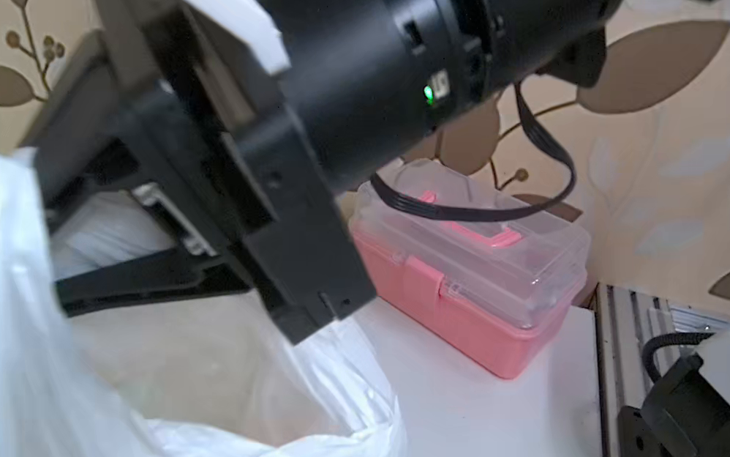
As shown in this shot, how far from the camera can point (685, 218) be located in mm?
602

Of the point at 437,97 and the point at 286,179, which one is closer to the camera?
the point at 286,179

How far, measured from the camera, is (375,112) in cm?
13.0

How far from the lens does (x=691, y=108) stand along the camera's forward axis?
55.0cm

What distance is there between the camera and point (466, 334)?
0.529m

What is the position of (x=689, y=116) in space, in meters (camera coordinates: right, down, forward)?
(0.365, -0.116, 0.554)

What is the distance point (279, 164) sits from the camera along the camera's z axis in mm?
110

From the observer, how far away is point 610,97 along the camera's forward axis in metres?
0.575

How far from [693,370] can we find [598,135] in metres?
0.321

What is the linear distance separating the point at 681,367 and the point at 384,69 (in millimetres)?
360

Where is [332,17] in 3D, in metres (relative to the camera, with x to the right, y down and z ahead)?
(-0.008, -0.048, 0.126)

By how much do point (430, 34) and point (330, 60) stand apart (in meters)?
0.027

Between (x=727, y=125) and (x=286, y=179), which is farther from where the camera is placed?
(x=727, y=125)

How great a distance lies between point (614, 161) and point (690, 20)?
0.507 feet

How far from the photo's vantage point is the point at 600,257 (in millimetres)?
663

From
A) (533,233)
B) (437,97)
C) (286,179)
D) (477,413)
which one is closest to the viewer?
(286,179)

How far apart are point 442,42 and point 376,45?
0.018 m

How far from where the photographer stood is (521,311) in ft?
1.584

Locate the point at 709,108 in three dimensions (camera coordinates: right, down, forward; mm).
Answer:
(381, -122, 544)

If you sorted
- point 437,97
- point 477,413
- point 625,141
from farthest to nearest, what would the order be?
point 625,141 > point 477,413 > point 437,97

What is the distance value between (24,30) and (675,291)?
2.890 feet

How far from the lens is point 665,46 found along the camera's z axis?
0.534 m

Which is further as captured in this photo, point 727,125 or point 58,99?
point 727,125
